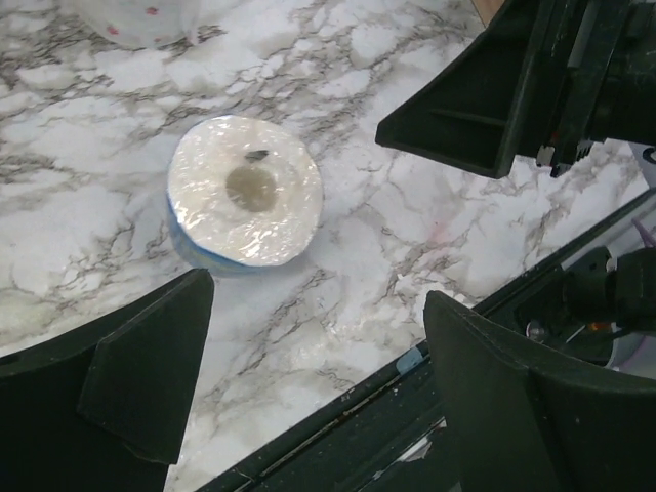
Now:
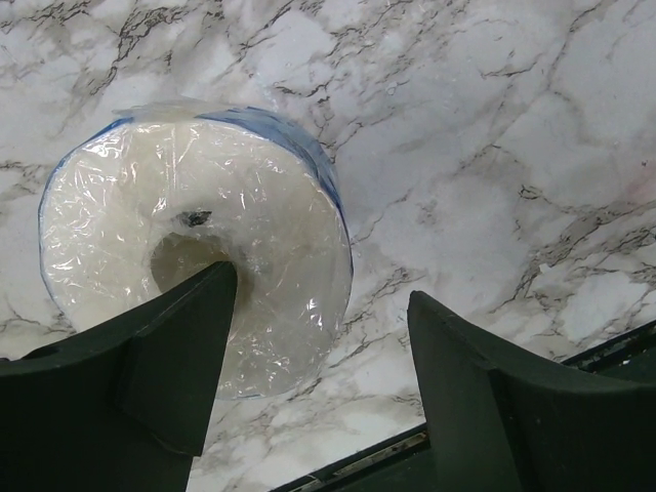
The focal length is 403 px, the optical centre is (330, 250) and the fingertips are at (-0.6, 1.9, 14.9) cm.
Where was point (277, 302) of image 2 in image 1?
[290, 208]
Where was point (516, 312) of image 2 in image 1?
[389, 304]
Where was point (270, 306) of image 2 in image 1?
[286, 209]
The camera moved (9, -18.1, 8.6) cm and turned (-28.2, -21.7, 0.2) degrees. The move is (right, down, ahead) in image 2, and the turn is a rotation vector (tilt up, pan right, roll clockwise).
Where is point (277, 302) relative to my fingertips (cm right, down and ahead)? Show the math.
Same point in image 1: (290, 208)
Lens distortion: small
Without the rotation = (290, 208) rotated by (28.2, 21.7, -0.2) degrees = (457, -33)
Parallax in y = -33 - 302 = -335 px
Pixels from centre = -33 - 250 = -283 px
Depth = (focal length × move down - pixels from centre × move ahead) / parallax = (403 × (-18.1) - (-283) × 8.6) / (-335) = (-7294.3 - (-2433.8)) / (-335) = -4860.5 / (-335) = 14.5 cm
Right of the camera = (x - centre x) × depth / focal length = (277 - 330) × 14.5 / 403 = -1.9 cm
Down from the camera = (y - centre y) × depth / focal length = (302 - 250) × 14.5 / 403 = 1.9 cm
From the fingertips = (right, down, depth) - fingertips = (-1.9, 1.9, 14.5) - (-0.6, 1.9, 14.9) = (-1.3, 0.0, -0.4) cm
Would the fingertips close on that exact spot? yes
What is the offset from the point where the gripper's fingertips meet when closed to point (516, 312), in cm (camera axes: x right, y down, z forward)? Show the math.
Same point in image 1: (389, 304)
Lens distortion: small
Without the rotation = (389, 304) rotated by (28.2, 21.7, -0.2) degrees = (576, 88)
Parallax in y = 88 - 312 = -224 px
Pixels from centre = 88 - 250 = -162 px
Depth = (focal length × move down - pixels from centre × move ahead) / parallax = (403 × (-18.1) - (-162) × 8.6) / (-224) = (-7294.3 - (-1393.2)) / (-224) = -5901.1 / (-224) = 26.3 cm
Right of the camera = (x - centre x) × depth / focal length = (516 - 330) × 26.3 / 403 = 12.1 cm
Down from the camera = (y - centre y) × depth / focal length = (312 - 250) × 26.3 / 403 = 4.0 cm
From the fingertips = (right, down, depth) - fingertips = (12.1, 4.0, 26.3) - (-0.6, 1.9, 14.9) = (12.7, 2.1, 11.4) cm
Would the fingertips close on that exact spot? no
